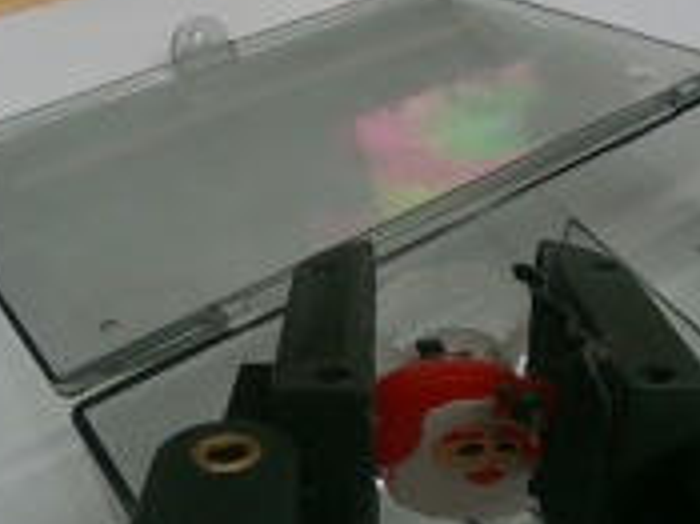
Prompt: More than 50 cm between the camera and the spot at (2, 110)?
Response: no

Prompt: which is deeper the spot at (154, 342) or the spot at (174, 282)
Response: the spot at (174, 282)

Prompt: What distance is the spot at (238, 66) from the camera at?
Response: roughly 27.3 cm

